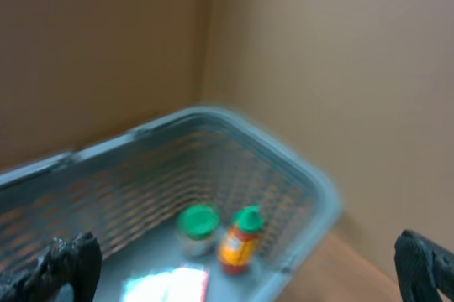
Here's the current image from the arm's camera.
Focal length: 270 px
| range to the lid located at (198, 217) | 20.2 inches |
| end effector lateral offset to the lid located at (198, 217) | left by 4.1 inches |
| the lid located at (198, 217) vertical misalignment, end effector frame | down by 10.4 inches |
